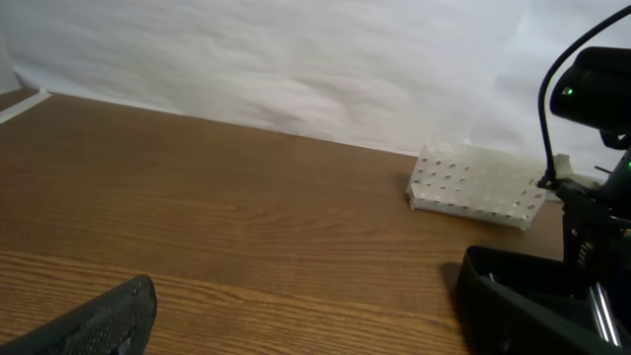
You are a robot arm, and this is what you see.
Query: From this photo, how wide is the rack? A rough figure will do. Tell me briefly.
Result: About 11 centimetres, judging by the image.
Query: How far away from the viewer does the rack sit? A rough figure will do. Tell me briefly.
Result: Estimated at 46 centimetres.
